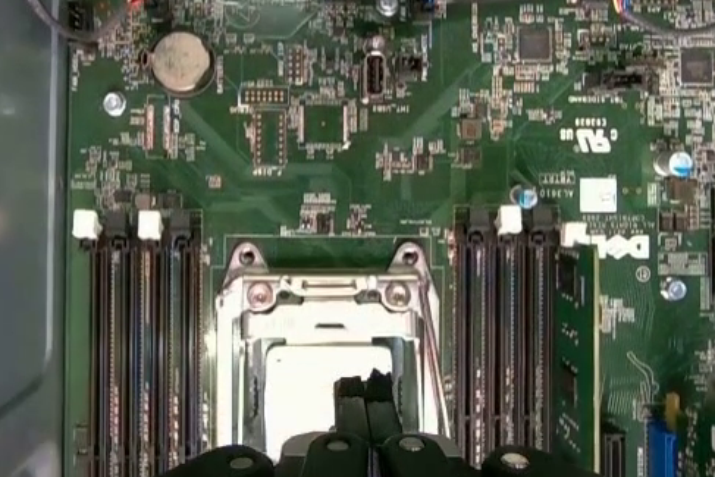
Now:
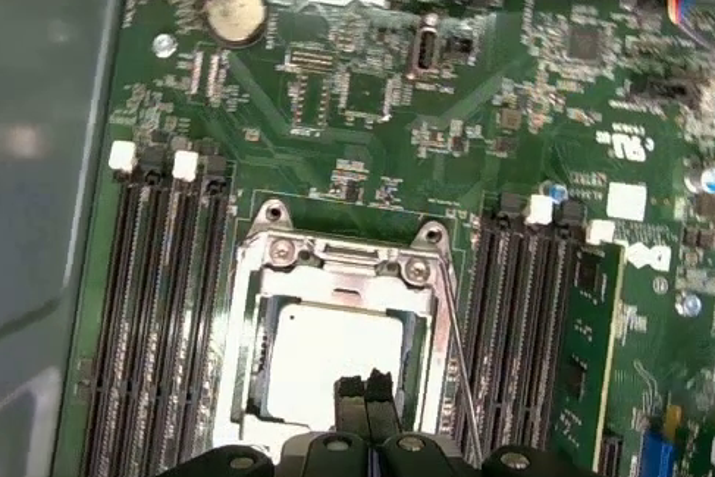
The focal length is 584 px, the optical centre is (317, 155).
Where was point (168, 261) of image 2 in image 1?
[148, 320]
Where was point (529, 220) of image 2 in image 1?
[501, 232]
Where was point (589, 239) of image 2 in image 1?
[563, 242]
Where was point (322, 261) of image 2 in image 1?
[301, 299]
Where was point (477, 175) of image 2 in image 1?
[446, 190]
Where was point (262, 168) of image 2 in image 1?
[229, 213]
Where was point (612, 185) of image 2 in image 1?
[582, 181]
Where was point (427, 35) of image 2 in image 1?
[374, 59]
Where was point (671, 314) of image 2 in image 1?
[658, 300]
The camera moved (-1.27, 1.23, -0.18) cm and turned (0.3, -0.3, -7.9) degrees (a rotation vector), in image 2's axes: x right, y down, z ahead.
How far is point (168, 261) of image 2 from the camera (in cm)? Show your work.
Match in image 1: (148, 320)
Lens distortion: small
With the camera's turn undone = (148, 320) rotated by (-0.3, 0.3, 7.9) degrees = (130, 298)
Shift in x = 130 - 168 = -38 px
Pixels from centre = 130 - 317 = -187 px
Depth = (focal length · move right - pixels from centre · move ahead) / shift = (584 · (-1.27) - (-187) · (-0.18)) / (-38) = (-741.68 - 33.66) / (-38) = -775.34 / (-38) = 20.4 cm
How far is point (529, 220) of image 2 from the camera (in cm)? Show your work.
Match in image 1: (501, 232)
Lens distortion: small
With the camera's turn undone = (501, 232) rotated by (-0.3, 0.3, 7.9) degrees = (492, 260)
Shift in y = 260 - 220 = 40 px
Pixels from centre = 260 - 155 = 105 px
Depth = (focal length · move down - pixels from centre · move ahead) / shift = (584 · 1.23 - 105 · (-0.18)) / 40 = (718.32 - (-18.9)) / 40 = 737.22 / 40 = 18.4 cm
